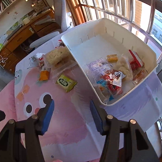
Could you tell me the width of the crinkly green packet at pixel 66,83?
That'd be about 0.042 meters.

Which object has the greater depth, the smooth cream bin at pixel 96,45 or the crinkly green packet at pixel 66,83?
The smooth cream bin is the farther one.

